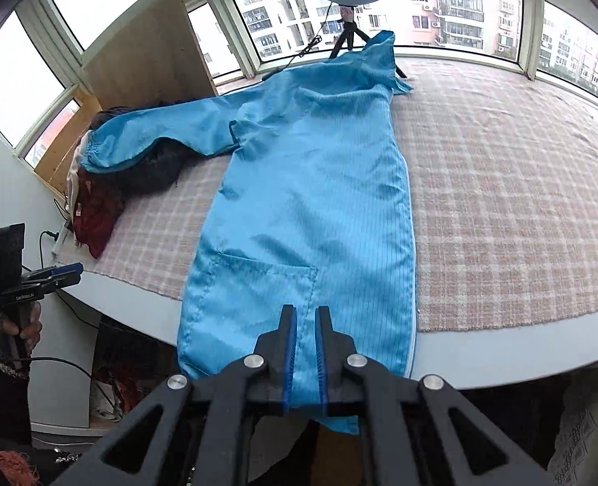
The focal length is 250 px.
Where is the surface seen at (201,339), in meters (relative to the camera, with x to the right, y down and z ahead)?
(-0.095, 0.092, 0.217)

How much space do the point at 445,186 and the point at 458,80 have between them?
31.8 cm

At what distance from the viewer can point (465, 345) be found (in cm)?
17.4

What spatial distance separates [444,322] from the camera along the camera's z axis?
0.189 m

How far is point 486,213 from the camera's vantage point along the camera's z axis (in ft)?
0.744

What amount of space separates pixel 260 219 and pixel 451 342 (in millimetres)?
228

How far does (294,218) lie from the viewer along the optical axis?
10.10 inches

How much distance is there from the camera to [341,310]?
20.2 cm

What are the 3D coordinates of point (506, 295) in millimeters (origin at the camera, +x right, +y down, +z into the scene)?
(205, 51, 182)

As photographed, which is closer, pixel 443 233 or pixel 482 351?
pixel 482 351

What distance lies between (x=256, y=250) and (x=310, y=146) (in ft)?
0.521

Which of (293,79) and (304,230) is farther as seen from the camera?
(293,79)

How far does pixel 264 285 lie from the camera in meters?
0.231

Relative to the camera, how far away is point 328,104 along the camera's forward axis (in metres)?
0.337

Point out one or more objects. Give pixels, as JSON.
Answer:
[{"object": "blue coat", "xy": [313, 203]}]

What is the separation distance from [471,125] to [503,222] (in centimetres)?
17.5

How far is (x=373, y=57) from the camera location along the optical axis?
348 mm

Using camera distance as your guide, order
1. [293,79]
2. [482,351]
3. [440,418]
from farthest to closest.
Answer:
[293,79] → [482,351] → [440,418]
